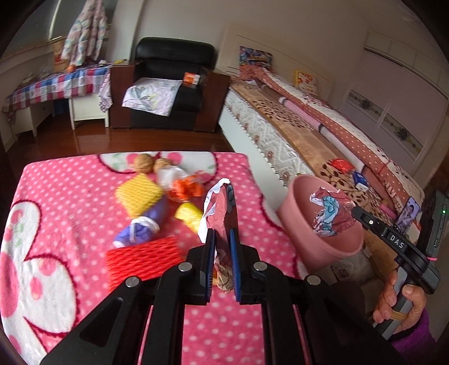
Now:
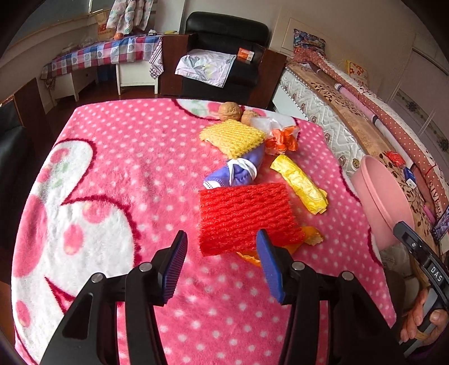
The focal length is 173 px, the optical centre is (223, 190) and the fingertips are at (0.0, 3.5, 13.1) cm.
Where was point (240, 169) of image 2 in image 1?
[141, 226]
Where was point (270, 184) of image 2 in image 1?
[162, 239]
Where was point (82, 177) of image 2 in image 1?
[34, 238]
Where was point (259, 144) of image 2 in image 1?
[157, 200]
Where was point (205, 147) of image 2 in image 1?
[120, 204]
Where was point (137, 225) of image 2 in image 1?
[74, 277]
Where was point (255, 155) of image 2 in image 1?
[155, 210]
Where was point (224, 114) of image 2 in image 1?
[137, 167]
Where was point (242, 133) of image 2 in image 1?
[143, 191]
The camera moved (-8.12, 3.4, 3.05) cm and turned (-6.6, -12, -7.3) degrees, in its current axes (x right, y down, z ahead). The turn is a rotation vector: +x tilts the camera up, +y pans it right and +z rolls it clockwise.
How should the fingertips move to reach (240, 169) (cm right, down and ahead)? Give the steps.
Match in image 1: (141, 226)
Lens distortion: too large to triangulate
Depth ~ 18.5 cm
Right of the camera = (x - centre x) * depth / focal length = (240 - 223) * 18.5 / 173 = 1.8 cm
Down from the camera = (y - centre y) * depth / focal length = (169 - 190) * 18.5 / 173 = -2.2 cm
From the fingertips = (right, down, depth) - fingertips = (1.8, -2.2, 18.5) - (0.0, 3.5, 13.1) = (1.8, -5.7, 5.4) cm
Is that point where the fingertips would close? no
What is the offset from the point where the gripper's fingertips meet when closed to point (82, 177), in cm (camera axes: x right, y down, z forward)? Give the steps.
Match in image 1: (34, 238)
Lens distortion: too large to triangulate
Depth ~ 16.0 cm
Right of the camera ~ -17.3 cm
Down from the camera ~ -1.6 cm
From the fingertips = (right, down, depth) - fingertips = (-17.3, -1.6, 16.0) - (0.0, 3.5, 13.1) = (-17.3, -5.1, 2.9) cm
Is that point where the fingertips would close? no
